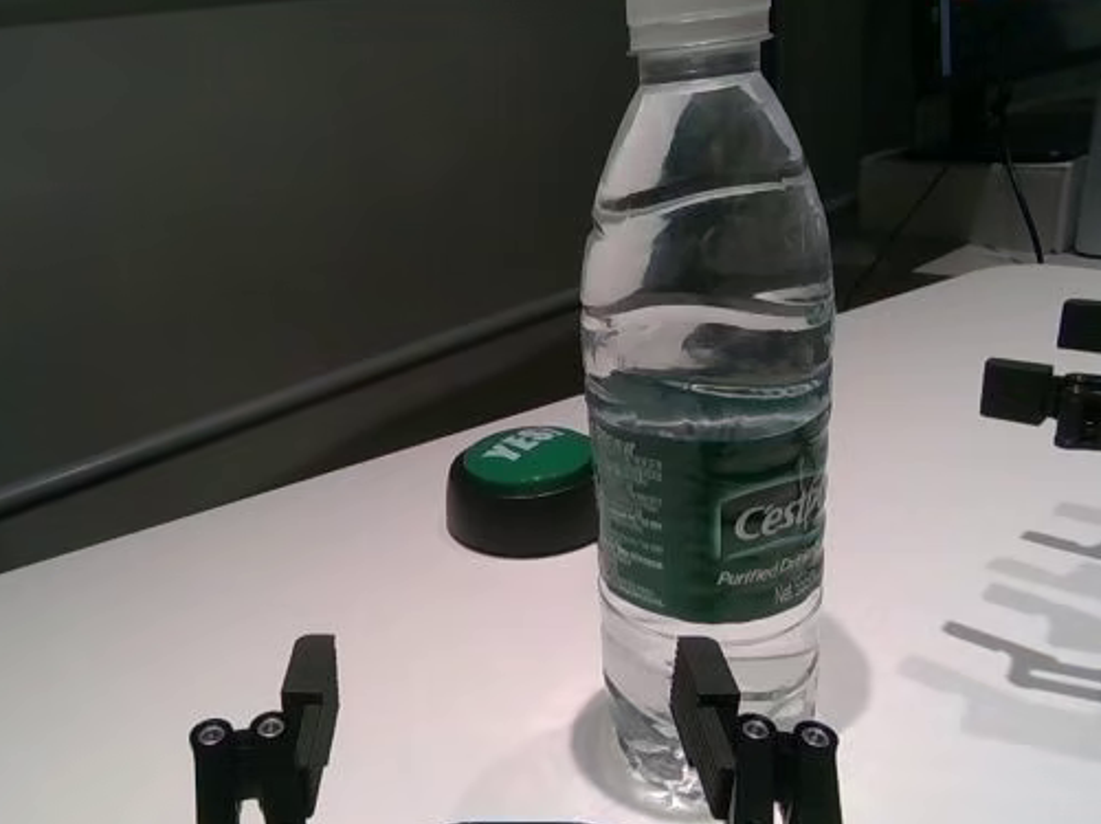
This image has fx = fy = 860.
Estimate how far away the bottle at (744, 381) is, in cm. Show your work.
True span ≈ 6.1 cm
Edge pixels: (585, 381), (831, 381)
Apparent span = 831 - 585 = 246 px
Distance from the camera = focal length × true span / apparent span = 860 × 6.1 / 246 = 21.3 cm
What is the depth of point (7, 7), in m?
0.57
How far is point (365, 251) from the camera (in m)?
1.00
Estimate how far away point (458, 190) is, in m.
1.05
